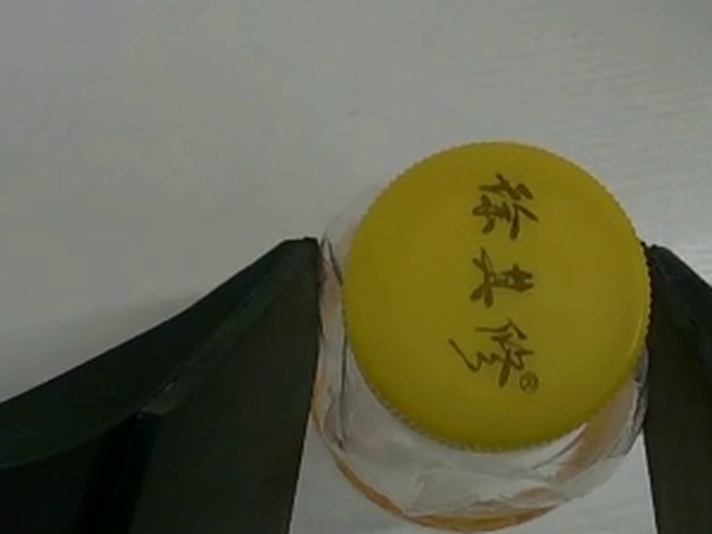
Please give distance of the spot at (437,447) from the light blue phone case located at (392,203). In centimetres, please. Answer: No light blue phone case in view
Depth of the spot at (48,20) from the viewer in centimetres? Answer: 25.8
Tell me if the spot at (587,65) is beyond 40 centimeters from the camera. Reply YES or NO. Answer: NO
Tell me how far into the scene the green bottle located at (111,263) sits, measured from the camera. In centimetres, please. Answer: Not visible
what's the real distance the yellow-capped bottle located at (497,314) to the spot at (445,283)
In centimetres, please. Answer: 0.7
